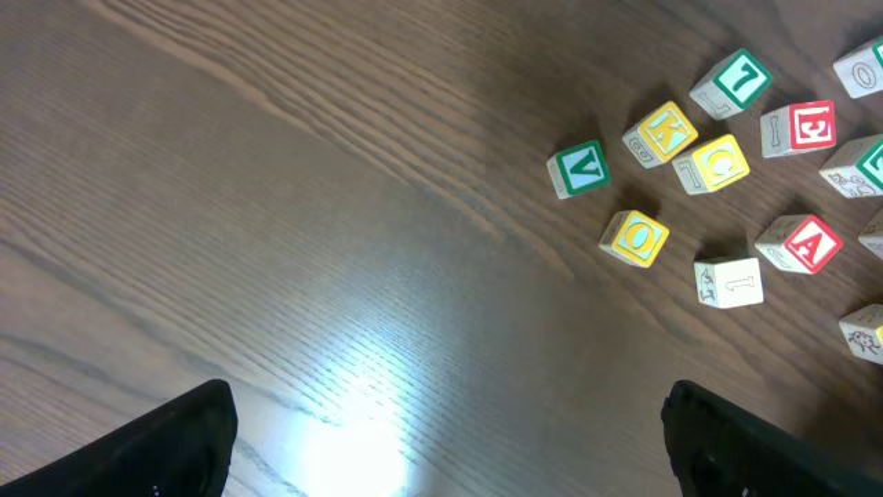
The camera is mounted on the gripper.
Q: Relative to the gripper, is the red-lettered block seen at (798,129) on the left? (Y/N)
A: N
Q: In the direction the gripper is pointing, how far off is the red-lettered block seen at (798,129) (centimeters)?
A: 22.6 cm
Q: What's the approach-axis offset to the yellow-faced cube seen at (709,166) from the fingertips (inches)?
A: 8.6 in
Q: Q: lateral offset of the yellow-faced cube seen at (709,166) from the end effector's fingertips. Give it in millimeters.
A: right: 175 mm
